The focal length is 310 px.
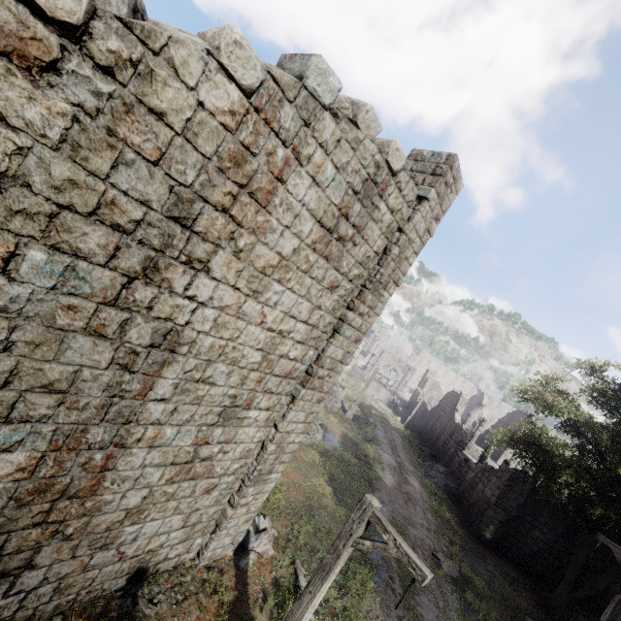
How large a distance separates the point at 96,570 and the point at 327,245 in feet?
26.1

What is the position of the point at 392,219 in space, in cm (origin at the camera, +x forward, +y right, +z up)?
(762, 201, 223)

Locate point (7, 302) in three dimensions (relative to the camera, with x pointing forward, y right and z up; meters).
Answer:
(3.44, -3.36, 0.09)

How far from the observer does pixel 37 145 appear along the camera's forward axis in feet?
10.00

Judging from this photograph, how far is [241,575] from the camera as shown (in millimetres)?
8438

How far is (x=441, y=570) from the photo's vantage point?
43.9 feet

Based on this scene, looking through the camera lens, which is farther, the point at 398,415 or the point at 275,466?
the point at 398,415

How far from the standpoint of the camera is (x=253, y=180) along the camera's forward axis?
4.78 m

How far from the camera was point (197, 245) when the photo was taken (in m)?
4.65

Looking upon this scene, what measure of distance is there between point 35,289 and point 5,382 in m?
1.27

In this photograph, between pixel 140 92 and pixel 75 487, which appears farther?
pixel 75 487

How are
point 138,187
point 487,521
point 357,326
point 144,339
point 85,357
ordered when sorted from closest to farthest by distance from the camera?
point 138,187 → point 85,357 → point 144,339 → point 357,326 → point 487,521

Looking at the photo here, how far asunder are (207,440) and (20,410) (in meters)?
3.41

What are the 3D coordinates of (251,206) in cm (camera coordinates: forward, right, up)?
(495, -94, 166)

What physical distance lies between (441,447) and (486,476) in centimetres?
912

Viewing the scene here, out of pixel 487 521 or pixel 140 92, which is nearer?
pixel 140 92

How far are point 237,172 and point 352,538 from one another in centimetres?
667

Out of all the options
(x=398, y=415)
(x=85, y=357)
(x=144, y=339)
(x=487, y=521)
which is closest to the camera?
(x=85, y=357)

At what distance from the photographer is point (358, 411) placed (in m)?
30.6

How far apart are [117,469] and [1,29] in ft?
19.4

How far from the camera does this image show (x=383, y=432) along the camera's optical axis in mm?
28438

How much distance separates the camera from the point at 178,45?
3.42 meters

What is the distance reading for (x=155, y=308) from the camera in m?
4.66
